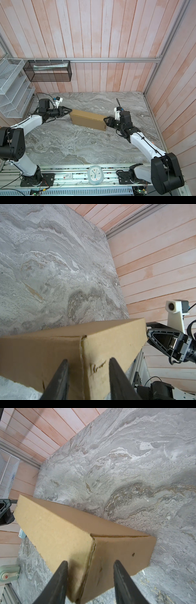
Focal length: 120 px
The left/right displacement of the box at (36,353) relative to the tool tip is 5 centimetres to the left.
Only counting the approach direction, the box at (36,353) is forward of the fingertip plane by 2 centimetres.
